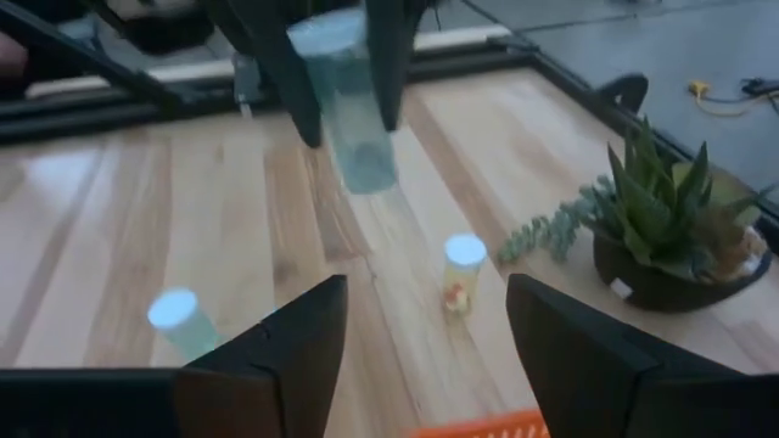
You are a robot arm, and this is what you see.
Q: Which has fewer pixel columns between it and the image's left edge: the bottle at x=466, y=250 or the green plant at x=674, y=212?
A: the bottle
Q: If this photo were mirrored horizontally, on which side of the green plant would the gripper appear, left or right?
A: right
